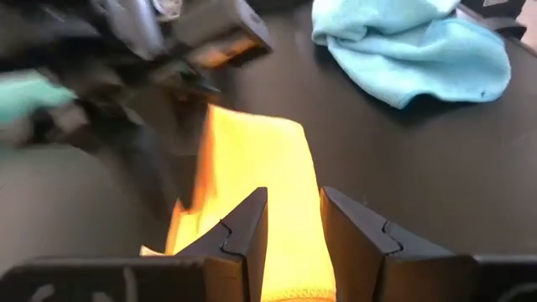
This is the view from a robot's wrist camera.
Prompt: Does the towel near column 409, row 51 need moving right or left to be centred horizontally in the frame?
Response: Left

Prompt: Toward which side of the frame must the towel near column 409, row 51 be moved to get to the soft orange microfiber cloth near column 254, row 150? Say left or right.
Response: Left

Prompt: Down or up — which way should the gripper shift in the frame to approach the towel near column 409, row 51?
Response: Up

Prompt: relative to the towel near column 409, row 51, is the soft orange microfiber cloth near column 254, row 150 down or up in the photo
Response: Down

